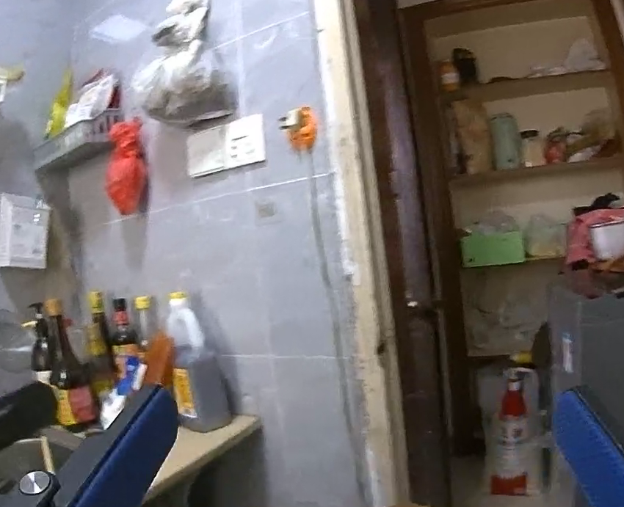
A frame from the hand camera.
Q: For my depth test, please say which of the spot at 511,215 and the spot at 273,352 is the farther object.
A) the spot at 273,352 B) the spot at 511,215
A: B
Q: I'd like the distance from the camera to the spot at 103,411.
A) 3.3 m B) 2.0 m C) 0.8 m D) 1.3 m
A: C
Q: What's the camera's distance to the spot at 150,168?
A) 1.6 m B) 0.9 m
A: B
